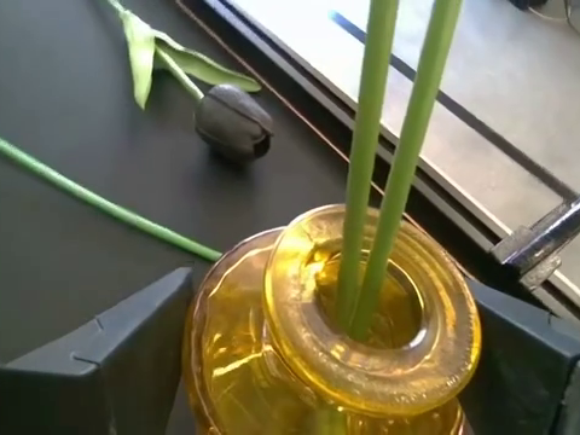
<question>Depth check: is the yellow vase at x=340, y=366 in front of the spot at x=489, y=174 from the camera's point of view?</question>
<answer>yes</answer>
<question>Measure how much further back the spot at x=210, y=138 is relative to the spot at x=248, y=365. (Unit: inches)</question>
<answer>Estimated 4 inches.</answer>
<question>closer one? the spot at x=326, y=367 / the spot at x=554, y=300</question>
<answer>Closer: the spot at x=326, y=367</answer>
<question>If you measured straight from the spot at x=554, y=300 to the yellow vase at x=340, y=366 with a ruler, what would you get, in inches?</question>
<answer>6 inches or so.</answer>
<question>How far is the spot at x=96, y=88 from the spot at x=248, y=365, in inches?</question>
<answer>I'd say 7 inches.</answer>
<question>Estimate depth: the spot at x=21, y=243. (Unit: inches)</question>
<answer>Somewhere near 6 inches.</answer>
